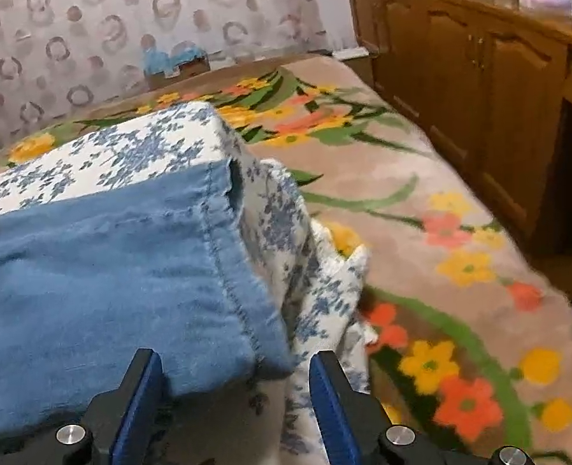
Please determine how far apart the surface at (458, 107) and the surface at (368, 409) are.
A) 1.54 metres
B) 2.84 metres
A)
how far is the surface at (474, 461) from the surface at (150, 72) in real life
A) 2.10 metres
B) 3.73 metres
A)
Depth check: which is nearer the camera, the surface at (458, 107) or the surface at (368, 409)?
A) the surface at (368, 409)
B) the surface at (458, 107)
A)
Can you tell me which is farther away, the surface at (37, 150) or the surface at (474, 461)?
A) the surface at (474, 461)
B) the surface at (37, 150)
B)
How far is the surface at (46, 213) from the surface at (362, 14)?
A) 2.14 metres
B) 1.19 metres
A)
Is the surface at (150, 72) or the surface at (46, 213) the nearer one?
A) the surface at (150, 72)
B) the surface at (46, 213)
B)
